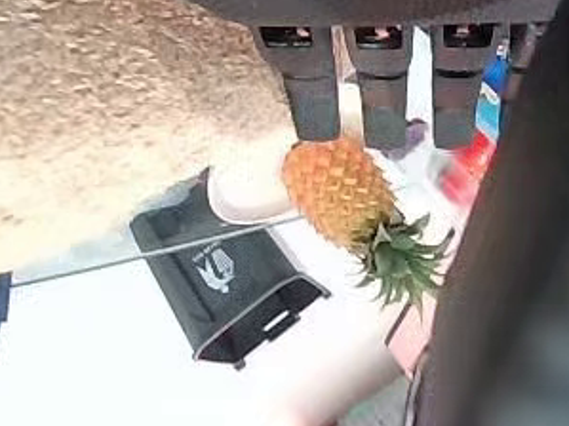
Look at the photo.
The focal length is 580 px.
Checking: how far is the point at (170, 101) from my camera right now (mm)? Maybe 155 millimetres.
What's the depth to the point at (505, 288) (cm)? It's about 6.2 centimetres away.
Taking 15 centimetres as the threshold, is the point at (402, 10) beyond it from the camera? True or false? False.
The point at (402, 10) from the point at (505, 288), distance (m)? Estimated: 0.044 metres.
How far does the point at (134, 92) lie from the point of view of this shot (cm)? Around 15.1 centimetres.
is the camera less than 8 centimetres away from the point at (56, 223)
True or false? False.
